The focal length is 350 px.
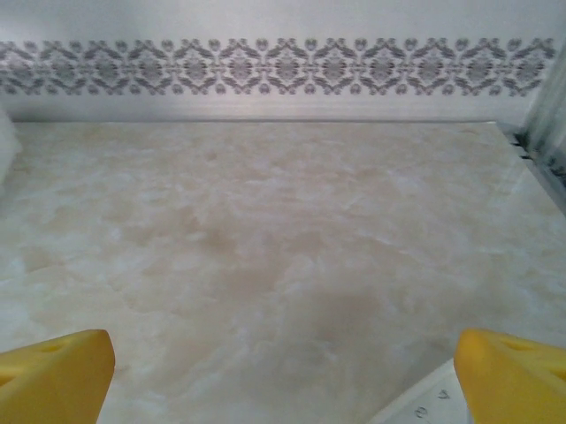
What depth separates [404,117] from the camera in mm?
479

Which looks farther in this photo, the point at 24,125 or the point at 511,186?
the point at 24,125

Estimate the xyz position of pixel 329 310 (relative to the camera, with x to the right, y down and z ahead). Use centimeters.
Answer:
(3.6, 7.4, 27.2)

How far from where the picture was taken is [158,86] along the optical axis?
1.530ft

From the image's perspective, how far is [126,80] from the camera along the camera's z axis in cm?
46.3

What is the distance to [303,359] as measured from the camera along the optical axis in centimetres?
24.5

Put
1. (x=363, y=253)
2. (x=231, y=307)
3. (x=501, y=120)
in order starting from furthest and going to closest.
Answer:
(x=501, y=120), (x=363, y=253), (x=231, y=307)

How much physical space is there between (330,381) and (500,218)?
23.7 centimetres

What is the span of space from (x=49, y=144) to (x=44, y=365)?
48.0cm

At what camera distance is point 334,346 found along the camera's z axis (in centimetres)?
25.1

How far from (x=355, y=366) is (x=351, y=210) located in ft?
0.52

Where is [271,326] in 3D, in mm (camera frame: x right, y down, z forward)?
(-9, 84, 263)

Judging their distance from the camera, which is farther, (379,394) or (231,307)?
(231,307)

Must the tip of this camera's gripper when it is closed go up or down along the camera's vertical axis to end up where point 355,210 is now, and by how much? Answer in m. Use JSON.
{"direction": "up", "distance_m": 0.040}

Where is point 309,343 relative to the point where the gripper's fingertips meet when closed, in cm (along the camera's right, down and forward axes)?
(1.8, 5.8, 16.0)

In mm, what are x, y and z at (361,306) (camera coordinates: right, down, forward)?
(61, 72, 273)

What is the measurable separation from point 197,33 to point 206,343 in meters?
0.36

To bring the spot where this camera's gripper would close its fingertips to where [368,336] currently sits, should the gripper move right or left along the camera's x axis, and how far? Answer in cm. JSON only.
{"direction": "right", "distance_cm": 6.2}

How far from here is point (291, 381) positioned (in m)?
0.23

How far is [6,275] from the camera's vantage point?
0.994 ft

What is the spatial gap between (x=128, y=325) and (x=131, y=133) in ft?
0.96

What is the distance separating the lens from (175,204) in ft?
1.20

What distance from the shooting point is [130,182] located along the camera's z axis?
1.288 ft

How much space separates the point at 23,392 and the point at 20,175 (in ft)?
1.45

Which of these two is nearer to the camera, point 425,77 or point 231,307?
point 231,307

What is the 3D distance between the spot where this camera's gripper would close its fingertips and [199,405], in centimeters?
16.8

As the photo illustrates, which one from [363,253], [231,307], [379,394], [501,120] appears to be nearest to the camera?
[379,394]
